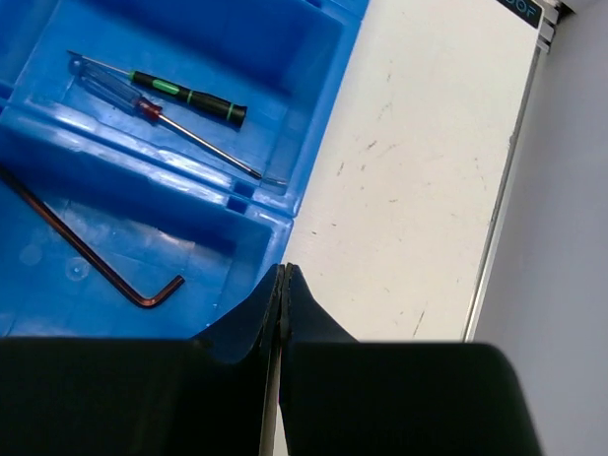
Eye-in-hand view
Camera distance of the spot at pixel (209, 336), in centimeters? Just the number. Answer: 8.1
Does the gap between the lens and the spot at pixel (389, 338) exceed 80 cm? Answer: No
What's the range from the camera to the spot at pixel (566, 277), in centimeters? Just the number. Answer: 39.1
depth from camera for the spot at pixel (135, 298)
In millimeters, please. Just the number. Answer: 300
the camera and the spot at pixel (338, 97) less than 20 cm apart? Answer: No
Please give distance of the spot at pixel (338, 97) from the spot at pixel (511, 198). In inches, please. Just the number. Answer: 9.7
